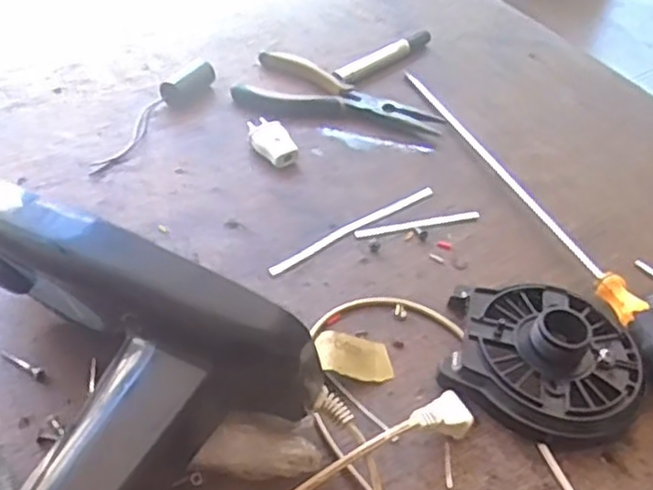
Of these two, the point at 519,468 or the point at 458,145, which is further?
the point at 458,145

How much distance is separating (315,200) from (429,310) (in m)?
0.137

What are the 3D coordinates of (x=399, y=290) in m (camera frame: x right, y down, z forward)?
(0.052, 0.032, 0.503)

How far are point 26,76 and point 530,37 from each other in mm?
519

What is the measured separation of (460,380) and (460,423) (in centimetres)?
3.2

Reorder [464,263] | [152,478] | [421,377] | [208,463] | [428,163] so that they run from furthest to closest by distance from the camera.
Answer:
[428,163], [464,263], [421,377], [208,463], [152,478]

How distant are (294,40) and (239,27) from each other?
6.1 cm

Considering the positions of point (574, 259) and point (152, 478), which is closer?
point (152, 478)

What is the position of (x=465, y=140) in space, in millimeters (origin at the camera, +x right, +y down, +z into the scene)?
(124, -93, 625)

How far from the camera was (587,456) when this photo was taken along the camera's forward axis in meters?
0.421

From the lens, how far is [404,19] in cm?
78.1

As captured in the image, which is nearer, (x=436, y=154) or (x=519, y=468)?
(x=519, y=468)

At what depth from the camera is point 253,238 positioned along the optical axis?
52.4 centimetres

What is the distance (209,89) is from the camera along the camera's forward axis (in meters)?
0.650

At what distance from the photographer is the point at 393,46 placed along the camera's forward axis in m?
0.711

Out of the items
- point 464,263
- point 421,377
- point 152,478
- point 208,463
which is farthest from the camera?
point 464,263

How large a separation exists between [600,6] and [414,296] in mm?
2327

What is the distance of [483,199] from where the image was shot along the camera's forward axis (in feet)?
1.895

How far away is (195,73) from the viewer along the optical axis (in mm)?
624

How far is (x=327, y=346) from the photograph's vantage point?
44.4cm

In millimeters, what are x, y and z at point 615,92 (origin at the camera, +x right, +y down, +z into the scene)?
(292, -154, 709)

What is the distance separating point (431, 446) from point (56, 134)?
0.397 metres

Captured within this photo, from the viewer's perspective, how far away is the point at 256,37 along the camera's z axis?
0.724m
